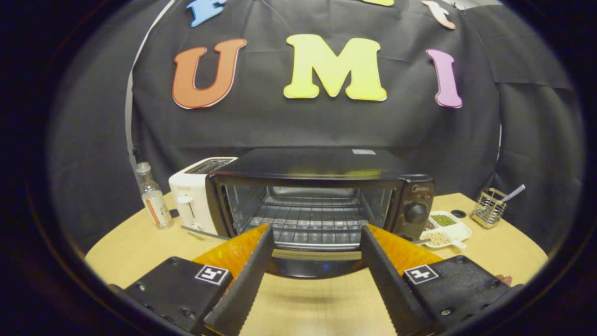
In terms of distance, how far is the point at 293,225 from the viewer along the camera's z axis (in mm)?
342

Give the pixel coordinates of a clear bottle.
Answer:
(153, 196)

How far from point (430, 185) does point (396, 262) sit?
17.9 cm

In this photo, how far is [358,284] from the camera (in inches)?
8.97

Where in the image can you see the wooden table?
[314,314]

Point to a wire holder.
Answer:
(488,209)

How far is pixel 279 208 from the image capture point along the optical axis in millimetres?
406

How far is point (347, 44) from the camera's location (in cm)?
48.7

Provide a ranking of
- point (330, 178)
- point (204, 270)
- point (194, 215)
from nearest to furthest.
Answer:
1. point (204, 270)
2. point (330, 178)
3. point (194, 215)

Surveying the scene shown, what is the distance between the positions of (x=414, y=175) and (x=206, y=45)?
0.83 metres

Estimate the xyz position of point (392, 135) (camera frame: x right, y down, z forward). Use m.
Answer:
(0.318, -0.127, 0.548)

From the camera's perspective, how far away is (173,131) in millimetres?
566

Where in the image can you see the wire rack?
(308, 223)

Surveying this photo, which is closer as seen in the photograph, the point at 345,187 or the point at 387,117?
the point at 345,187

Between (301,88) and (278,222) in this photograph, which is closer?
(278,222)

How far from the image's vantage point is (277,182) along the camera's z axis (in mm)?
234

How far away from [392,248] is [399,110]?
23.17 inches

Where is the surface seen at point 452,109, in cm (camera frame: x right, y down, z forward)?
(61.6, -26.4, 49.2)

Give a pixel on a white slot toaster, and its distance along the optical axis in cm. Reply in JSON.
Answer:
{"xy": [197, 203], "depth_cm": 31.5}

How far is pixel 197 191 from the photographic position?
30.7 cm

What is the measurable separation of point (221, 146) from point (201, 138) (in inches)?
3.58

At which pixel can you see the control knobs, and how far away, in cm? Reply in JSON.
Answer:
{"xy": [416, 211], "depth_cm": 21.1}

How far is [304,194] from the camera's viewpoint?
46.3cm
